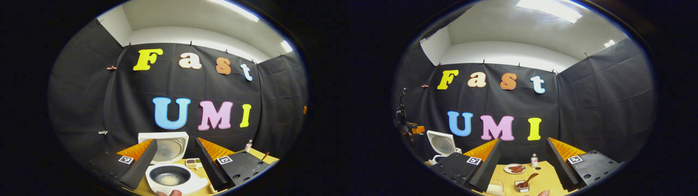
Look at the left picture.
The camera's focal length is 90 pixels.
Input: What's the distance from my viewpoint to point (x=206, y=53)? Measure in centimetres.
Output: 85.0 cm
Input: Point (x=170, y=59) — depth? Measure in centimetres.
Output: 83.3 cm
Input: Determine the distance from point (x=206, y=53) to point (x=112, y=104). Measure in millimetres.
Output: 1209 mm
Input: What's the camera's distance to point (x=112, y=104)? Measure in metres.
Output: 0.689 m
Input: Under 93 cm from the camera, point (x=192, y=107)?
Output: yes
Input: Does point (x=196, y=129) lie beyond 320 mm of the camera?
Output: yes
